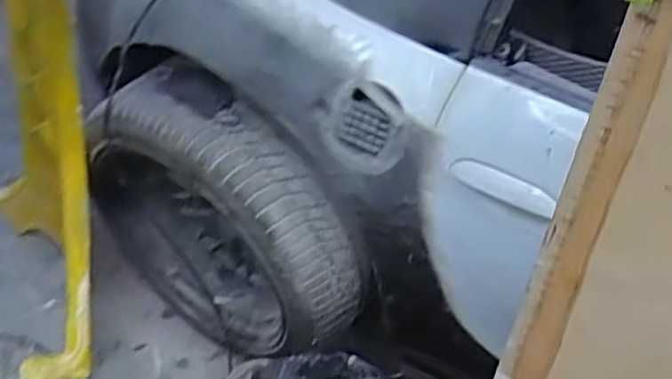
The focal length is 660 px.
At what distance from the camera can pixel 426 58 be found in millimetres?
995

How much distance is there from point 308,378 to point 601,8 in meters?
0.887

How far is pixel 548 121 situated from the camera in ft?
3.099

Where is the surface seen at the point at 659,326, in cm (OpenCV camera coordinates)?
(37.5, 15.8, 76.5)

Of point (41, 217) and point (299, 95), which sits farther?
point (41, 217)

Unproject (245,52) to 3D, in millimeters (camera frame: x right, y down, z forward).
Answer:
(-153, -233, 1119)

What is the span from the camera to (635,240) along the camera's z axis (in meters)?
0.709

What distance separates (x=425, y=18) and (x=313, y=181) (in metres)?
0.340

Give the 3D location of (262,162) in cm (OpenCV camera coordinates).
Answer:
(-13.0, -4.8, 117.3)

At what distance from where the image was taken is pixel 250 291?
1624mm

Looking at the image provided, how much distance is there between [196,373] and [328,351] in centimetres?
43.3

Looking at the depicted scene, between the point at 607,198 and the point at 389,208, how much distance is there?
44.2 centimetres

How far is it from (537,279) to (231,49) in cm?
63.4

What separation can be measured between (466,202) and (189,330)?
3.048 feet

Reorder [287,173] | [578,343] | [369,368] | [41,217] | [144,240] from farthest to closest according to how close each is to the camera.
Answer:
1. [41,217]
2. [144,240]
3. [369,368]
4. [287,173]
5. [578,343]

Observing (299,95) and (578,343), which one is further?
(299,95)

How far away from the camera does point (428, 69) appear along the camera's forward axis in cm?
99.7

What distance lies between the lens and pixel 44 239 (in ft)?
6.285

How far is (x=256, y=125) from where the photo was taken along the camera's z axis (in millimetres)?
1260

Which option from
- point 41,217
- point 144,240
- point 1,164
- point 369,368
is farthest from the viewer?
point 1,164

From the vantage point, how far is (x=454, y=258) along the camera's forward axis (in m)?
1.100

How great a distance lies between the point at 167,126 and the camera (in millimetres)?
1251

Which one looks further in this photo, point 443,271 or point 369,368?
point 369,368
